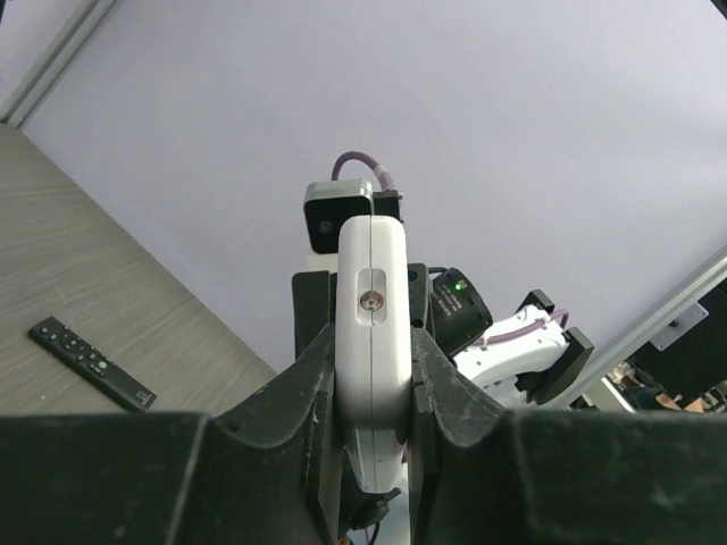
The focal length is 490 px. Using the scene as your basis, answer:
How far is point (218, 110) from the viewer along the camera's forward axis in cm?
82.1

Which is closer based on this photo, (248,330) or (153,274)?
(153,274)

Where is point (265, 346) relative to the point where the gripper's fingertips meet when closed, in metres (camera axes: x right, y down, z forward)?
(-0.180, 0.116, 0.747)

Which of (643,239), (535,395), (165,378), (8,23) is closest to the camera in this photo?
(535,395)

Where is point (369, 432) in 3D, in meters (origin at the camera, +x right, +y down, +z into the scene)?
(0.001, 0.035, 0.106)

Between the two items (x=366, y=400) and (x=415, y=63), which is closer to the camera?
(x=366, y=400)

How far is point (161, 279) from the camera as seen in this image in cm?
82.3

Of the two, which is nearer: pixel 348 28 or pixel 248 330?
pixel 348 28

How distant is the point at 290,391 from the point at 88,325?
0.627m

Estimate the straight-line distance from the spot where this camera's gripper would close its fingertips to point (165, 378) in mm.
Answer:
584

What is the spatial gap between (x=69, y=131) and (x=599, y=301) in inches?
37.71

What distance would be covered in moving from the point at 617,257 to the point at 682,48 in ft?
1.132

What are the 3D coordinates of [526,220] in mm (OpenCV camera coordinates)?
(278, -88, 825)

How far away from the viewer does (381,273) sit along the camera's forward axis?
11.5cm

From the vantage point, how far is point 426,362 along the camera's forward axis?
4.21 inches

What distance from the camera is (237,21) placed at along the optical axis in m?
0.791

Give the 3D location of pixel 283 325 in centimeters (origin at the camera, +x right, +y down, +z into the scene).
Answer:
(-14.3, 9.5, 88.6)

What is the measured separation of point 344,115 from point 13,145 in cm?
52.3

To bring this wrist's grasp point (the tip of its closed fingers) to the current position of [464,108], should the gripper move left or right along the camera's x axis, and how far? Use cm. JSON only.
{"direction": "right", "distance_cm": 16.2}

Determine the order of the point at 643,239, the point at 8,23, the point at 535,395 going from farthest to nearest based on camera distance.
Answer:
the point at 643,239
the point at 8,23
the point at 535,395

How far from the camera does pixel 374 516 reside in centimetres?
57.1

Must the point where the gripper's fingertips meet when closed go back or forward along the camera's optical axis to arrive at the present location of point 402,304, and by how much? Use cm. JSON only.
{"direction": "back", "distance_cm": 3.7}

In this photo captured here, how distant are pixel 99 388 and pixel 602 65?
2.784ft

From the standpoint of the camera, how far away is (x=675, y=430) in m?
0.033

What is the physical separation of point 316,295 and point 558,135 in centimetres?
66.3

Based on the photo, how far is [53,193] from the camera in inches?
30.39

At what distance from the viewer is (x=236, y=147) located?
2.726 feet
